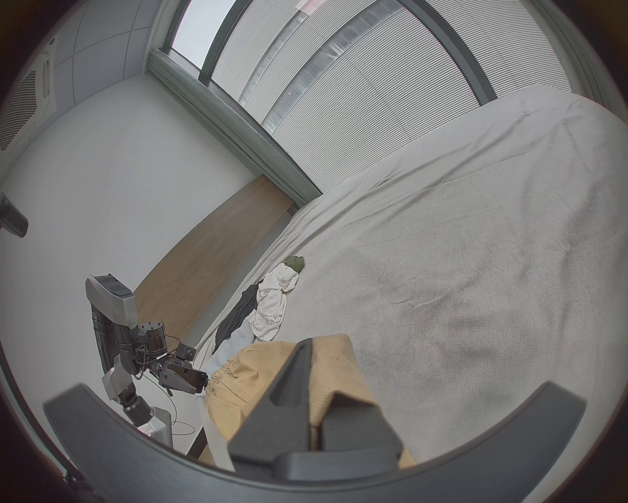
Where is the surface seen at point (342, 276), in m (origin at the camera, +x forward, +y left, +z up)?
(0.382, -0.067, -0.055)

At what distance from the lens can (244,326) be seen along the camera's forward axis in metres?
0.51

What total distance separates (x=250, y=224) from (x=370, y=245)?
104.1 cm

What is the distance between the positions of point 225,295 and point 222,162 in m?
1.11

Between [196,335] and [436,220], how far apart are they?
1214mm

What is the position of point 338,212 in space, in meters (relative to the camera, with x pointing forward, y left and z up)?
(0.671, -0.100, 0.161)

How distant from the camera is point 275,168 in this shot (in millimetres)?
1278

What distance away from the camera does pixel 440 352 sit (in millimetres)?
141

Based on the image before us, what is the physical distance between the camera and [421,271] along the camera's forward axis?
236 millimetres

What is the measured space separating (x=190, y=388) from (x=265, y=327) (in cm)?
25.1

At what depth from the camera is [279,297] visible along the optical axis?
49.0cm

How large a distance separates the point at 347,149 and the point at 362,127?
0.644ft

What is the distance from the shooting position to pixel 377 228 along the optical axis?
414 mm

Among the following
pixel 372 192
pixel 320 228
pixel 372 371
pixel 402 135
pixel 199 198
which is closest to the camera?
pixel 372 371

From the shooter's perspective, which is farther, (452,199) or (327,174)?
(327,174)

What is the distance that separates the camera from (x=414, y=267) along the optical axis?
0.830ft

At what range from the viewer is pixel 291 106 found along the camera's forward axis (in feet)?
3.35

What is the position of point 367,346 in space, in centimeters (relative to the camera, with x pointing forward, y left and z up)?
(21.8, -7.7, -13.4)

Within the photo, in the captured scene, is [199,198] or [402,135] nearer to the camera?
[402,135]

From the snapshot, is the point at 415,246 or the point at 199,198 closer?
the point at 415,246

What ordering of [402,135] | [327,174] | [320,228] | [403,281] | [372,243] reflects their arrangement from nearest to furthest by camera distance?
[403,281], [372,243], [320,228], [402,135], [327,174]

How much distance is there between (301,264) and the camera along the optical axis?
22.68 inches

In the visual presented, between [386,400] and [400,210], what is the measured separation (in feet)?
1.29
